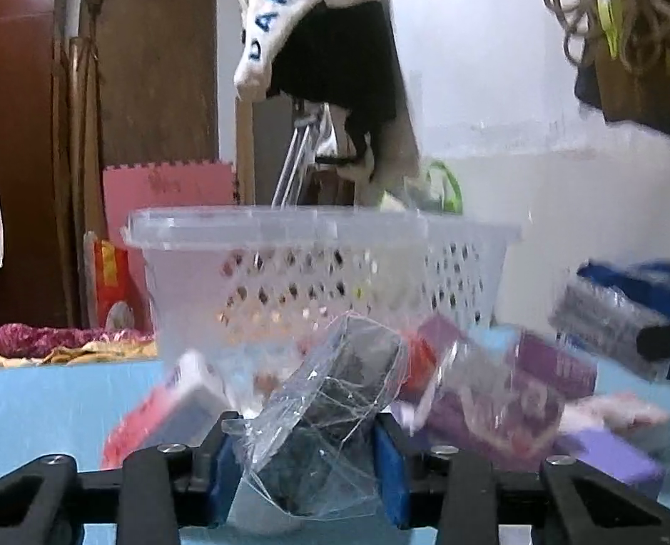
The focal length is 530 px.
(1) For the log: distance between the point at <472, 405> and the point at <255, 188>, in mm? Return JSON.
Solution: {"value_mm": 2915}
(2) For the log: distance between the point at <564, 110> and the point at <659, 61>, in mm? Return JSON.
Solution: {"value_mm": 456}
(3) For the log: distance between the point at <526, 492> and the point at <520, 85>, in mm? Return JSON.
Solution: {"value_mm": 1152}
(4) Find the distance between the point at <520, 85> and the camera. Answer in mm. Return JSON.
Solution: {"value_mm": 1078}
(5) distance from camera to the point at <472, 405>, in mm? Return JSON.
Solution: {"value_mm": 225}
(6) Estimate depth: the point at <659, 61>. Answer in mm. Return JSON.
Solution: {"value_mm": 525}
